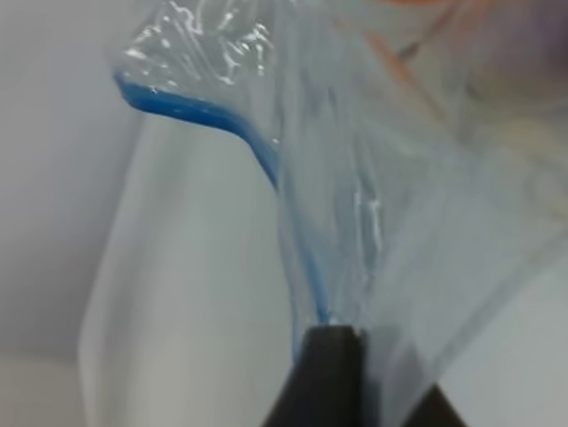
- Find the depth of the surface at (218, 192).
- Roughly 0.517 meters.
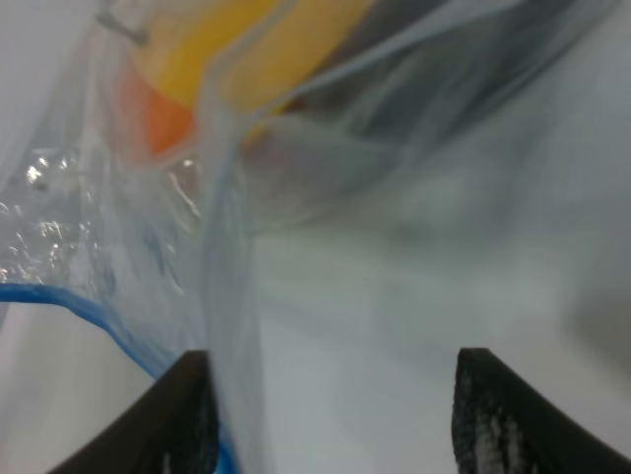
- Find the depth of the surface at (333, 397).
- Roughly 0.203 meters.
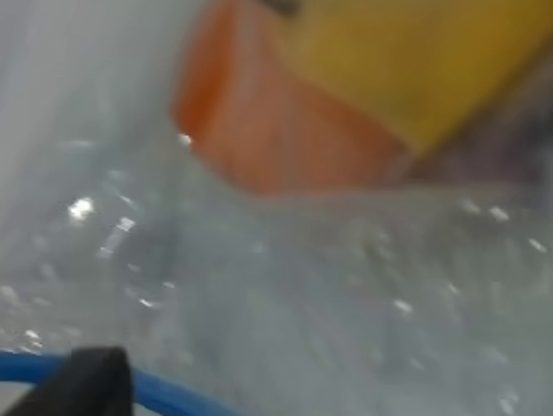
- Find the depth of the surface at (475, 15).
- Roughly 0.250 meters.
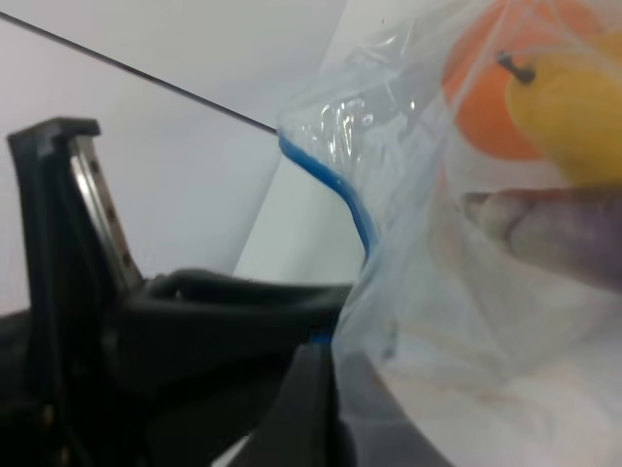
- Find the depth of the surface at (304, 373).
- Roughly 0.102 meters.
